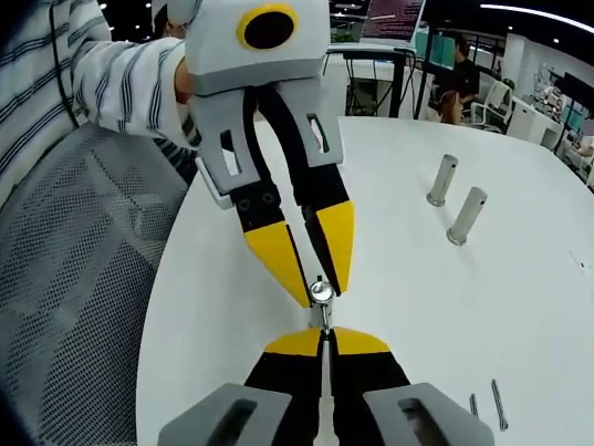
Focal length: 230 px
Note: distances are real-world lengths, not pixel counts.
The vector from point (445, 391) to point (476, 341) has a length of 2.1 inches.
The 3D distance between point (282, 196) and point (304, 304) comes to 7.3 inches.
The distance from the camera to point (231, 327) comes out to 6.6 inches.
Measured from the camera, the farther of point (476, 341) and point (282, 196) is point (282, 196).
